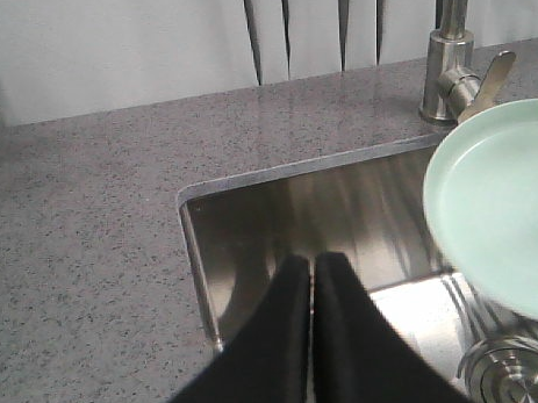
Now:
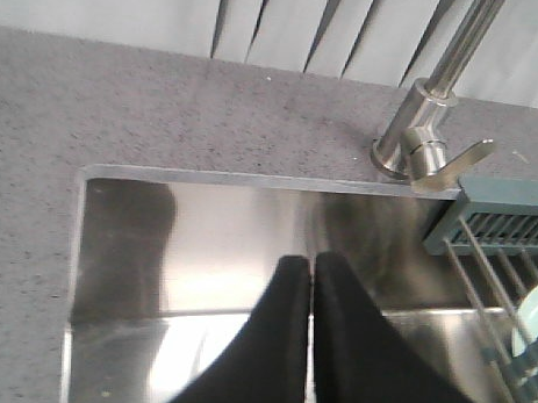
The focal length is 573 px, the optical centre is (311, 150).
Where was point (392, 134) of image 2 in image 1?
[429, 87]
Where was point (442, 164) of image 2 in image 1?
[476, 91]
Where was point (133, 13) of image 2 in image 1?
[186, 69]
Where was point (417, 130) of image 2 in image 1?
[448, 74]
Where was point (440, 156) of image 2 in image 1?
[475, 86]
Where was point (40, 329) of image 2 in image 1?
[174, 305]
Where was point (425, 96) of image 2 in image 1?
[443, 42]
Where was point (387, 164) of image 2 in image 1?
[437, 116]
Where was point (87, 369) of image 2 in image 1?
hidden
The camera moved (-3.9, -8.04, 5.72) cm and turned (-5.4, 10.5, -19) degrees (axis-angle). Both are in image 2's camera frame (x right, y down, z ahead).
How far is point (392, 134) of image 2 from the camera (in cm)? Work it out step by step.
Same point in image 1: (429, 87)
Lens distortion: small
Without the rotation = (429, 87) rotated by (5.4, -10.5, 19) degrees = (348, 59)
Disparity in y = 59 - 134 = -75 px
Pixels from centre = 59 - 150 = -91 px
Depth = (focal length * move down - pixels from centre * move ahead) / disparity = (573 * (-8.04) - (-91) * 5.72) / (-75) = (-4606.92 - (-520.52)) / (-75) = -4086.4 / (-75) = 54.5 cm
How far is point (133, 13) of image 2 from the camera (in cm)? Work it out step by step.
Same point in image 1: (186, 69)
Lens distortion: small
Without the rotation = (186, 69) rotated by (5.4, -10.5, 19) degrees = (114, -50)
Disparity in y = -50 - 13 = -63 px
Pixels from centre = -50 - 150 = -200 px
Depth = (focal length * move down - pixels from centre * move ahead) / disparity = (573 * (-8.04) - (-200) * 5.72) / (-63) = (-4606.92 - (-1144)) / (-63) = -3462.92 / (-63) = 55.0 cm
